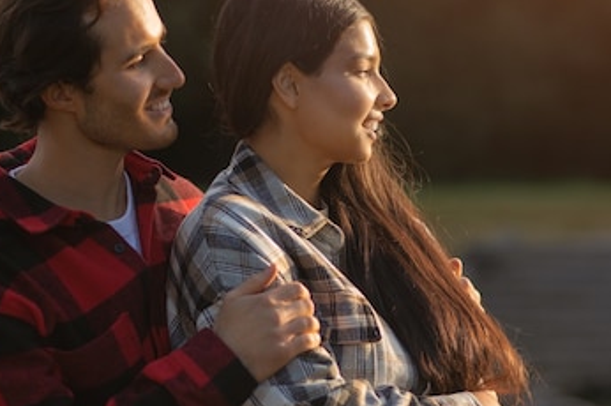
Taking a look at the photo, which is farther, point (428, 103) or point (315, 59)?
point (428, 103)

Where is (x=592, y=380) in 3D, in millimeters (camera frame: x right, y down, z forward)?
(2958, 1829, 22716)

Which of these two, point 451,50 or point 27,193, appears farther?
point 451,50

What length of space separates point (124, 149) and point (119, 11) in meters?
0.19

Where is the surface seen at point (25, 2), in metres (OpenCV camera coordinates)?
(-0.38, -0.27, 3.02)

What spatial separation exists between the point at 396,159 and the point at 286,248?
450mm

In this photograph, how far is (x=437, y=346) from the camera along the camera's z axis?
3075mm

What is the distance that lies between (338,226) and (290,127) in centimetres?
16

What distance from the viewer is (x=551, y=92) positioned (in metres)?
44.1

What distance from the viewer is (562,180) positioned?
42.8 meters

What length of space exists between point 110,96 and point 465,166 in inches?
1587

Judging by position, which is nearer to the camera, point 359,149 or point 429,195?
point 359,149

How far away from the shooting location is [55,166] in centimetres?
310

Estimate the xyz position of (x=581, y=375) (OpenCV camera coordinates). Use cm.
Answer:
(285, 178, 2275)

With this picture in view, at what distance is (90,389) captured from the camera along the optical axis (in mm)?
2979

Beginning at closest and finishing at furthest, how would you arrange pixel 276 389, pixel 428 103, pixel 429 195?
pixel 276 389 < pixel 429 195 < pixel 428 103

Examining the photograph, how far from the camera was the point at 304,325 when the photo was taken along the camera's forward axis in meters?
2.90

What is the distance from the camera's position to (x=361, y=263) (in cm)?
313

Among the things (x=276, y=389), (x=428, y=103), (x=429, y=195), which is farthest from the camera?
(x=428, y=103)

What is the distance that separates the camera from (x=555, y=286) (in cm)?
2413

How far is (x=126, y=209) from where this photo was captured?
317 centimetres

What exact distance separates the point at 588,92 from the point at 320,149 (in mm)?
42058

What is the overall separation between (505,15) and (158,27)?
41139 millimetres
